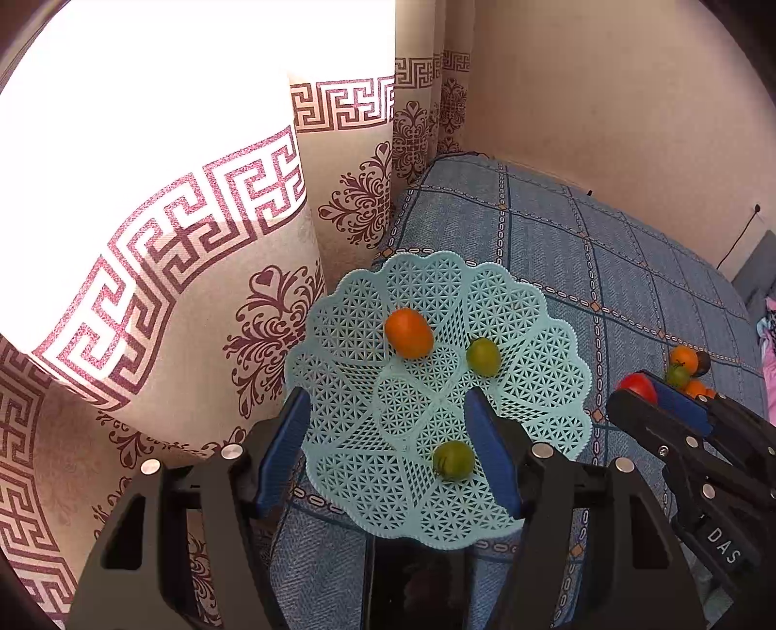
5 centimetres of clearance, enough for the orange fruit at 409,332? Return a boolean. true
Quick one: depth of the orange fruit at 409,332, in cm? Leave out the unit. 22.7
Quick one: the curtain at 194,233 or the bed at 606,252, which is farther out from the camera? bed
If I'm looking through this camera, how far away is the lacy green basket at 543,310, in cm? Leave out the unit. 22.0
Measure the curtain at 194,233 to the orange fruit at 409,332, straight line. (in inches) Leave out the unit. 6.4
